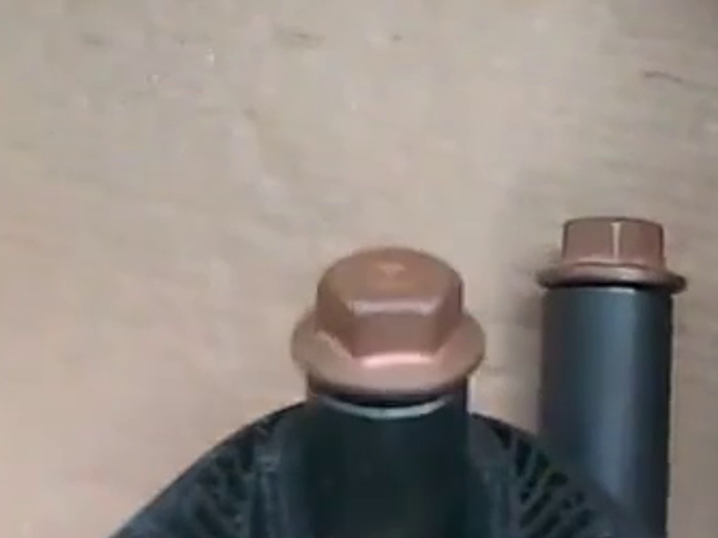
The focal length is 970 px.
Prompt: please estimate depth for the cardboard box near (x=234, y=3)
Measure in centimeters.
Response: ~17.3 cm

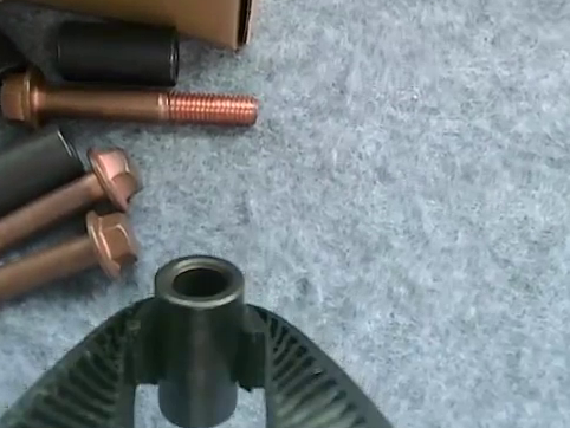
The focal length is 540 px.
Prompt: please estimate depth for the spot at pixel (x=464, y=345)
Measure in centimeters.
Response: ~16.1 cm

